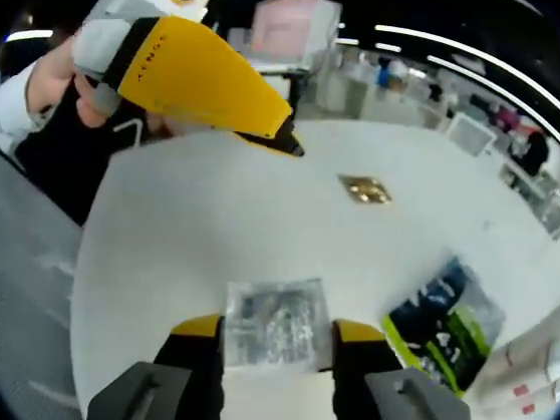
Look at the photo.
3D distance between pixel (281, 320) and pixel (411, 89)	373.7 centimeters
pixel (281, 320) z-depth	11.2 centimeters
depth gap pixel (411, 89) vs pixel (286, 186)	223.0 centimeters
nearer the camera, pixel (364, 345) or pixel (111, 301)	Pixel (364, 345)
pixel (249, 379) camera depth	10.5 centimeters
